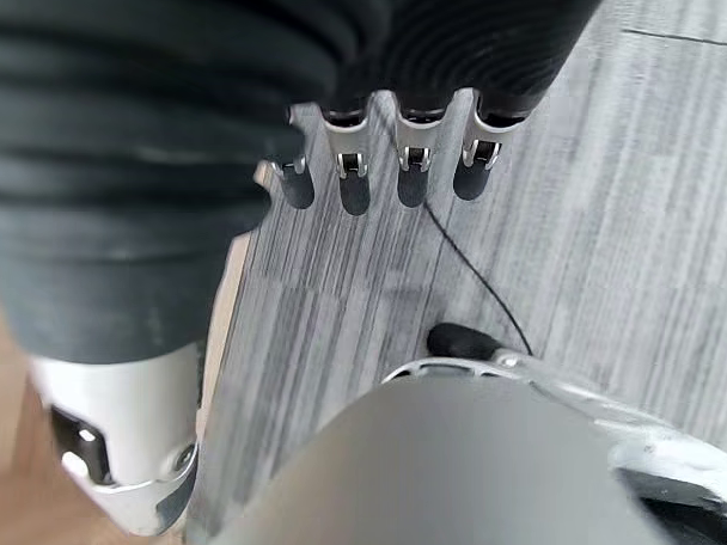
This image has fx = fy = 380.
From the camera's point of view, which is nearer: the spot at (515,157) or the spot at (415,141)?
The spot at (415,141).
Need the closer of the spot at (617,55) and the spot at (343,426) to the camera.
The spot at (343,426).
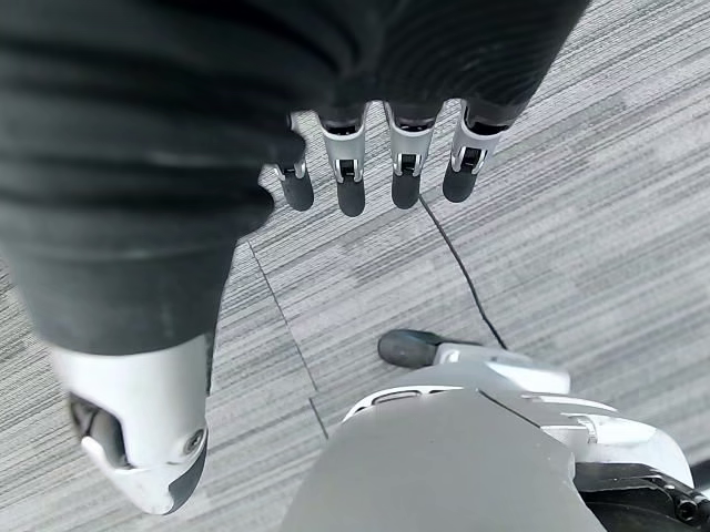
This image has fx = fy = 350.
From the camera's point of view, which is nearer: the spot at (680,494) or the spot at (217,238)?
The spot at (217,238).
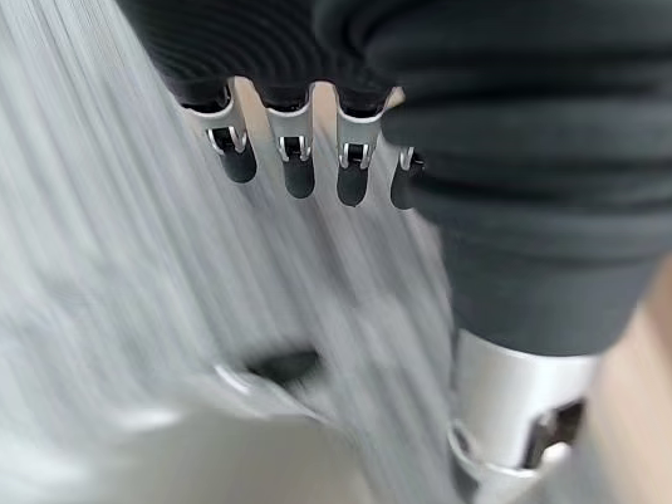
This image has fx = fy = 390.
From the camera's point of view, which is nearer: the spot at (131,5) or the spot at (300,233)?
The spot at (131,5).
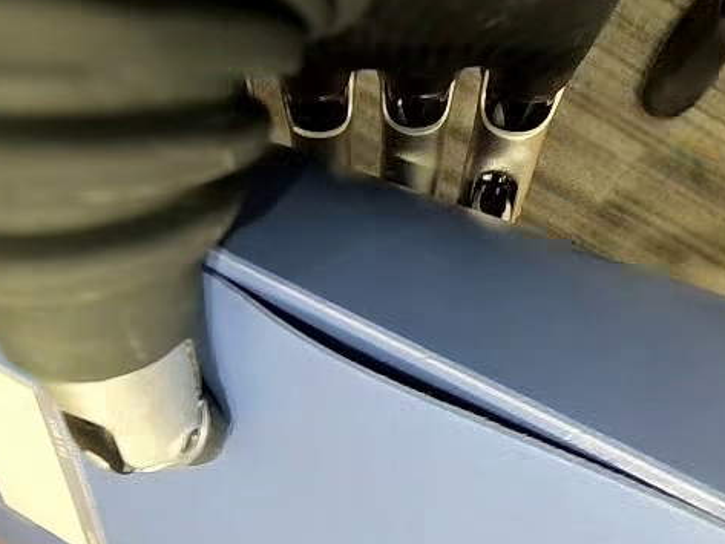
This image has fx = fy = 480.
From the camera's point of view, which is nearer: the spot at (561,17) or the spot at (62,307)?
The spot at (62,307).
